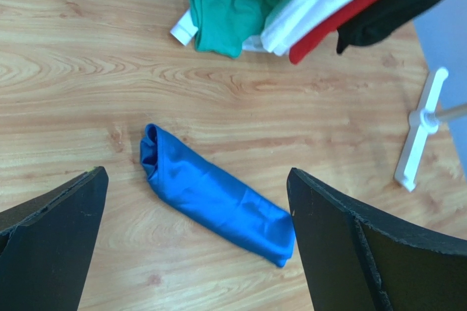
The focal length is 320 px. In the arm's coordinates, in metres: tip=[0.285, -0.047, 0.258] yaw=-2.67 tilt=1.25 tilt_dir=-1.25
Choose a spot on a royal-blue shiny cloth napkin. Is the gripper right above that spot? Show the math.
Royal-blue shiny cloth napkin: pixel (204, 192)
Where the gripper would land: (106, 218)
Offset right in the image: about 0.105 m
Offset up in the image: about 0.033 m
Image right, in the arm's axes = (cos(yaw), sin(yaw)) = (cos(-2.67), sin(-2.67)) = (-0.891, -0.454)
Image up, in the arm's axes = (-sin(yaw), cos(yaw)) = (0.454, -0.891)
Move = offset right * image right + offset up * image up = 0.105 * (-0.891, -0.454) + 0.033 * (0.454, -0.891) = (-0.079, -0.077) m
Target = tip + move = (0.285, -0.047) + (-0.079, -0.077) = (0.206, -0.124) m
Distance to move = sqrt((-0.079)^2 + (-0.077)^2) = 0.110 m
Lined up (within 0.02 m)? 0.110 >= 0.02, so no
